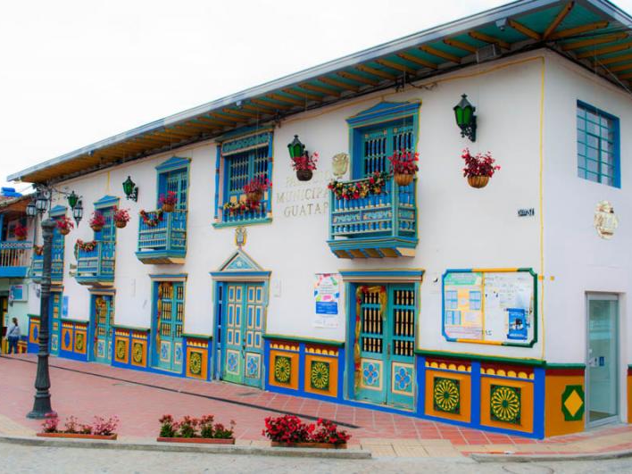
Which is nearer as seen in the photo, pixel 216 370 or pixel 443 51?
pixel 443 51

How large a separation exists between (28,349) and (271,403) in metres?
16.0

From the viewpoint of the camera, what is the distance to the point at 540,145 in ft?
34.1

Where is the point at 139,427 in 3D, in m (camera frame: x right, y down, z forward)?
(-3.03, 3.26, 10.81)

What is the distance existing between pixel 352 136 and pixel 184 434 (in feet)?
22.6

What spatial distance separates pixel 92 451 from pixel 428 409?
5.73 meters

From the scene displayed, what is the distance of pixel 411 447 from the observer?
951cm

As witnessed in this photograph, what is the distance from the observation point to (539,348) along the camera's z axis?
10062 millimetres

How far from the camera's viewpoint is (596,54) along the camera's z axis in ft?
35.7

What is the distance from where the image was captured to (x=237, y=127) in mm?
16272

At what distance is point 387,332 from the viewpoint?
12.4 metres

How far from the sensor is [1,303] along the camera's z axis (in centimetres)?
2824

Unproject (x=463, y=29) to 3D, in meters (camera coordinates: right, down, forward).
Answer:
(2.36, -3.31, 10.15)

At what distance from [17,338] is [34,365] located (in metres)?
5.06

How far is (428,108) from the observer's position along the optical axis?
12028mm

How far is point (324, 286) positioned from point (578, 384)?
538 centimetres

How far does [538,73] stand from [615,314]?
4749mm

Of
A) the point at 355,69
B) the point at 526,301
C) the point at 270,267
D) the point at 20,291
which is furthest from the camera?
the point at 20,291

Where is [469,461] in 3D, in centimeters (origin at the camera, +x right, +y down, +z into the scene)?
(213, 311, 882)

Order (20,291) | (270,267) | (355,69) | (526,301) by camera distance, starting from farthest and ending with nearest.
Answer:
(20,291) → (270,267) → (355,69) → (526,301)

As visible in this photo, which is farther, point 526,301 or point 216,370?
point 216,370

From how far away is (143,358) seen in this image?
733 inches

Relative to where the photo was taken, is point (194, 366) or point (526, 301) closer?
point (526, 301)
